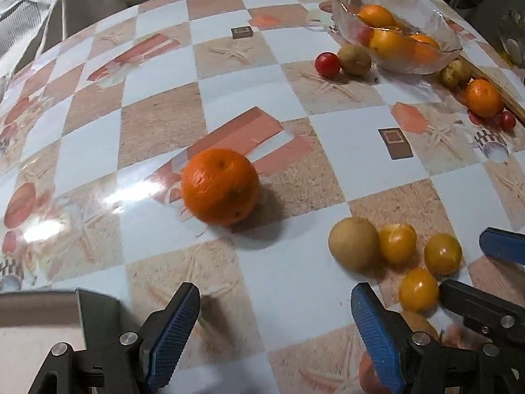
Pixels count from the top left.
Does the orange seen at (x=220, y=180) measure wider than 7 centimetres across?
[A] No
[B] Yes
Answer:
A
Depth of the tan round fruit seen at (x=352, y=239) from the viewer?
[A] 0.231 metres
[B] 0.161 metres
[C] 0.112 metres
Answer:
C
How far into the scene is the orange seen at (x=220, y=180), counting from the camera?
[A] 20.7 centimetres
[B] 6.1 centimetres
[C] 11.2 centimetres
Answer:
C
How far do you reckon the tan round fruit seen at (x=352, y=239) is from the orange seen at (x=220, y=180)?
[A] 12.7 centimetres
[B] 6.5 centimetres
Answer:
B
